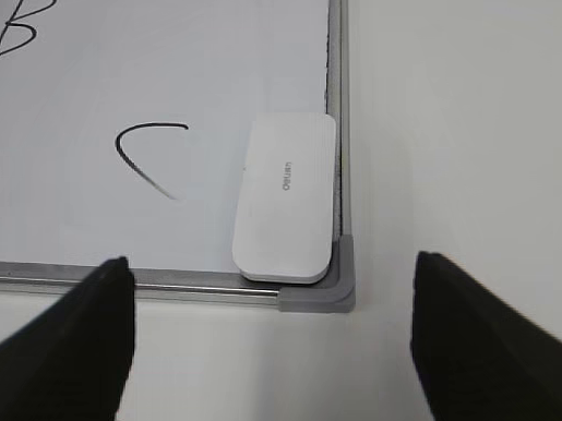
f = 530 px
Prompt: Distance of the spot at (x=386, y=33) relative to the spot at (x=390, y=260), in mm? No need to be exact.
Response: around 225 mm

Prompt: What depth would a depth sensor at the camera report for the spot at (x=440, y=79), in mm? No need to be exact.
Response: around 441 mm

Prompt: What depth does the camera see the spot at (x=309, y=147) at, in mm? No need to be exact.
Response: around 386 mm

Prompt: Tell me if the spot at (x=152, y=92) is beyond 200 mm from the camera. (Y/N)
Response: Y

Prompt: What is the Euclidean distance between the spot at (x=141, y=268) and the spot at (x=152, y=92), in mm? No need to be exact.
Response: around 161 mm

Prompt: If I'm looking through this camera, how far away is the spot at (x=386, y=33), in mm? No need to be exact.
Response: around 473 mm

